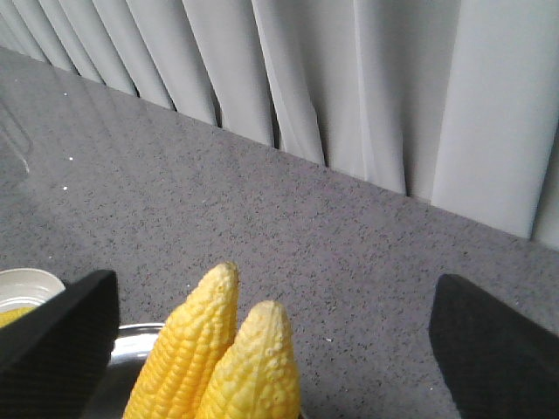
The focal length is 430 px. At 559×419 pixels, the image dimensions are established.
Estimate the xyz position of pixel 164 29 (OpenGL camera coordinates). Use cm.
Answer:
(-16.5, 23.5, -61.6)

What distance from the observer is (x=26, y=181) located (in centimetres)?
68.9

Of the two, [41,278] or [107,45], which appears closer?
[41,278]

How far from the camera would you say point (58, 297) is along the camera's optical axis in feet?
0.297

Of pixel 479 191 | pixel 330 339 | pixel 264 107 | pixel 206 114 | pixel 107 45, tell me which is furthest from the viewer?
pixel 107 45

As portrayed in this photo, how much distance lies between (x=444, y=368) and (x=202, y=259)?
403 mm

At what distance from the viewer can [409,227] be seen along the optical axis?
46.6cm

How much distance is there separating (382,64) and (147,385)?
0.322 metres

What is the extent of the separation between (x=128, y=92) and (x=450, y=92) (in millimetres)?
659

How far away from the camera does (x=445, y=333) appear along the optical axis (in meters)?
0.105

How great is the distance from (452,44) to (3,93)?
40.04 inches

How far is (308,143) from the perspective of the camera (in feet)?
1.826

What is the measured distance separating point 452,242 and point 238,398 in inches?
12.90

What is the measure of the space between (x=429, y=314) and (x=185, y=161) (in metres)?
0.404

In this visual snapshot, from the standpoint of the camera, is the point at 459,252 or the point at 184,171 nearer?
the point at 459,252

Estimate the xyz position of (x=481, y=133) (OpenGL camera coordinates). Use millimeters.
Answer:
(171, 53, -374)

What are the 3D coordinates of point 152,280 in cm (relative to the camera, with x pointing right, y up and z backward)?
(-14.1, -9.4, -47.7)

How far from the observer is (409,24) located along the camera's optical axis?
0.377 metres

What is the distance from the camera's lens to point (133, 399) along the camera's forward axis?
0.746 ft

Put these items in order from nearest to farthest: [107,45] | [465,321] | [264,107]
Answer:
1. [465,321]
2. [264,107]
3. [107,45]

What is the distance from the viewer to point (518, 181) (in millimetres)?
379

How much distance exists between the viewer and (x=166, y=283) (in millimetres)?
471

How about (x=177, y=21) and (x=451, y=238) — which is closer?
(x=451, y=238)
